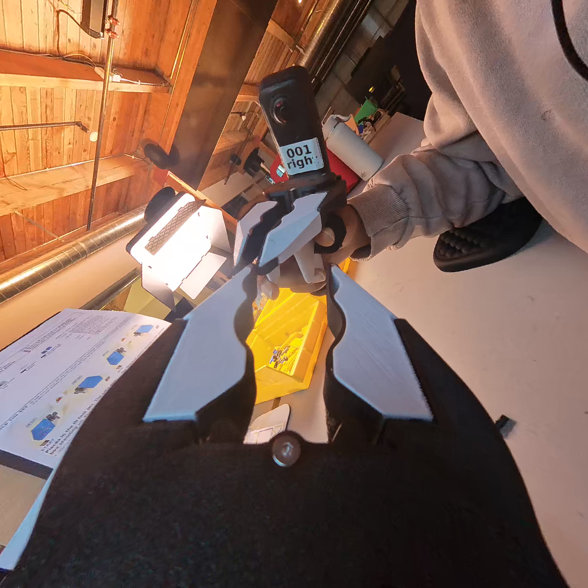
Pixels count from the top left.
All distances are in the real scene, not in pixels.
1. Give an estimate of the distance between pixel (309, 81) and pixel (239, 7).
~13.8 feet.
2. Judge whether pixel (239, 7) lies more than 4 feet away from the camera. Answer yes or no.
Yes.
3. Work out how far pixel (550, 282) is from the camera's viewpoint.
~0.8 feet.
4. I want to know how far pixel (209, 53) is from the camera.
~10.5 feet.
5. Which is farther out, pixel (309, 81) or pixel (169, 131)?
Pixel (169, 131).
